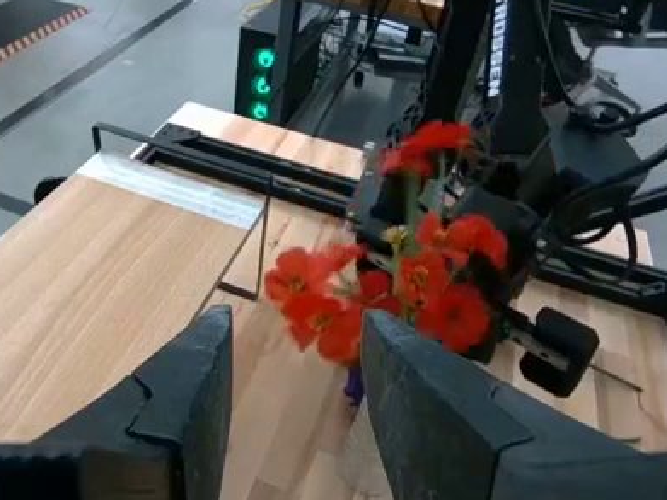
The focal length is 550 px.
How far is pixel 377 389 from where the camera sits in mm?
98

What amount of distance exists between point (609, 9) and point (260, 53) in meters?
1.15

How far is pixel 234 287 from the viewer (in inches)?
26.00

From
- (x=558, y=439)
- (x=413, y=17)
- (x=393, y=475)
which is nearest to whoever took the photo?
(x=558, y=439)

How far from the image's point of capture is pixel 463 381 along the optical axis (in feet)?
0.26

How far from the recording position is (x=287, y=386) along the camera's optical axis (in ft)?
1.90

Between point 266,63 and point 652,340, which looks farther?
point 266,63

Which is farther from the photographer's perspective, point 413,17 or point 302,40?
point 302,40

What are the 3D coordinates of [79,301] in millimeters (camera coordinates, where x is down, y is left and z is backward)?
(42, 205, -422)

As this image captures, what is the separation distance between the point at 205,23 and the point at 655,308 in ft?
10.15

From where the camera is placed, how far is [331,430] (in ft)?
1.81

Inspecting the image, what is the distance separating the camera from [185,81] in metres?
2.69

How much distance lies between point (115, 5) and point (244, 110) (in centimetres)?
163.3

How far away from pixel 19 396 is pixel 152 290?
0.13 metres

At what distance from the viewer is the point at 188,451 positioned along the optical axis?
0.06 m

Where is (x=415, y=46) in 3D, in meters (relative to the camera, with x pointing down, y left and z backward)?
(-0.967, -0.380, -2.690)

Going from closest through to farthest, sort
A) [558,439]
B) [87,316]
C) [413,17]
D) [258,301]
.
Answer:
[558,439] → [87,316] → [258,301] → [413,17]

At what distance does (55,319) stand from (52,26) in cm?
314.6

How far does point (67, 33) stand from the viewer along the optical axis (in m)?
2.87

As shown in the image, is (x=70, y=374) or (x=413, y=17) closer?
(x=70, y=374)

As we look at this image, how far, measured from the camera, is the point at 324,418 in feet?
1.84

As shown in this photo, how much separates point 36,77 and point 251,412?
258.3 centimetres

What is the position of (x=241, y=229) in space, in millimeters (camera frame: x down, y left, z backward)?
(-20, 89, -523)
